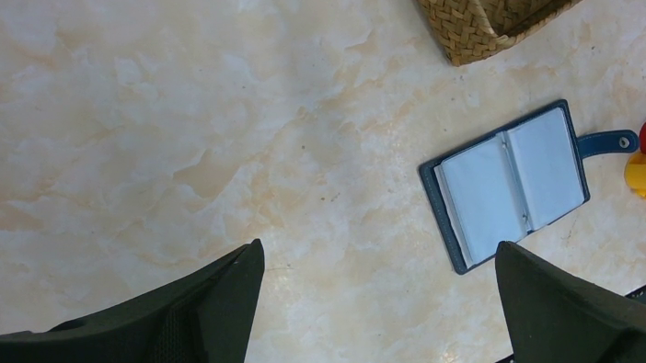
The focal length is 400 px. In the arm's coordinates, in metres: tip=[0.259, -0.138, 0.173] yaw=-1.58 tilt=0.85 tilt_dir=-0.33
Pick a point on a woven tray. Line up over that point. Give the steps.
Woven tray: pixel (478, 20)
Spot straight below the gripper: (307, 210)
Gap right in the image ≈ 0.106 m
Gap up in the image ≈ 0.130 m
Image right, in the arm's axes = (cos(yaw), sin(yaw)) = (cos(-1.58), sin(-1.58)) = (-0.009, -1.000)
Image up, in the arm's axes = (-sin(yaw), cos(yaw)) = (1.000, -0.009)
Move = gap right · image right + gap up · image up = 0.106 · (-0.009, -1.000) + 0.130 · (1.000, -0.009) = (0.129, -0.107) m
Target = tip + move = (0.259, -0.138) + (0.129, -0.107) = (0.388, -0.245) m
Length of the move = √(0.129² + (-0.107)²) = 0.168 m
Lined up before the move (within 0.02 m)? 0.168 ≥ 0.02, so no
